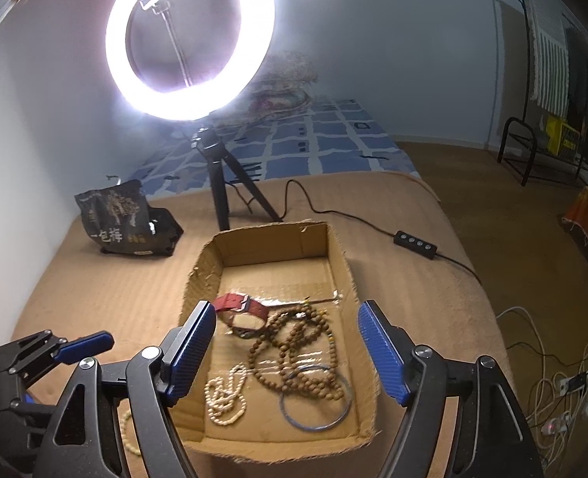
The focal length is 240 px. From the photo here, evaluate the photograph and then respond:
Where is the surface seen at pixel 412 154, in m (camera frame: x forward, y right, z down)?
(1.323, 0.750, -0.534)

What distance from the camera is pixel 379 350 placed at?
0.086m

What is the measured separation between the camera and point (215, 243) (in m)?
0.315

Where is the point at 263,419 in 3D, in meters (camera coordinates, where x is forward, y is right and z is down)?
(0.184, -0.028, 0.174)

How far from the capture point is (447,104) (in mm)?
1219

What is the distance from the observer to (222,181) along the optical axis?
325mm

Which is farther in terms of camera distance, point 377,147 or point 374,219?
point 377,147

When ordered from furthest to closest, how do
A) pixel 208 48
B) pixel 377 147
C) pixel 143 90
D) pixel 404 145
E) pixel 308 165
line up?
pixel 404 145 > pixel 377 147 > pixel 308 165 > pixel 143 90 > pixel 208 48

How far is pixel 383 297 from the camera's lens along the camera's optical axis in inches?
11.04

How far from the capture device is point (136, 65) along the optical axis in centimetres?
21.2

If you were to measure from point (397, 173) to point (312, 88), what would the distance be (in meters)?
0.656

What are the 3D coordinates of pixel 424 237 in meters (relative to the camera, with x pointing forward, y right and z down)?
(0.349, 0.211, -0.002)

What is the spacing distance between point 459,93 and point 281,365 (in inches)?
73.43

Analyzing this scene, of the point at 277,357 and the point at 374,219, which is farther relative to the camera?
the point at 374,219

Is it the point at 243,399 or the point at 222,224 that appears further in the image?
the point at 222,224

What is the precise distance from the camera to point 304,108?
3.180 feet

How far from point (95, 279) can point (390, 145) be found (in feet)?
2.760

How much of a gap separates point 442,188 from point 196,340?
1255mm

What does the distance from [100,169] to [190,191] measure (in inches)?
18.00

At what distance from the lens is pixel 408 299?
27.3 centimetres

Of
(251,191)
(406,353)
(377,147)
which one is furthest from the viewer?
(377,147)

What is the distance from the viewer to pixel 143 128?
0.848 m

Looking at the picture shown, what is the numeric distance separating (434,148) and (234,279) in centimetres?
163.6
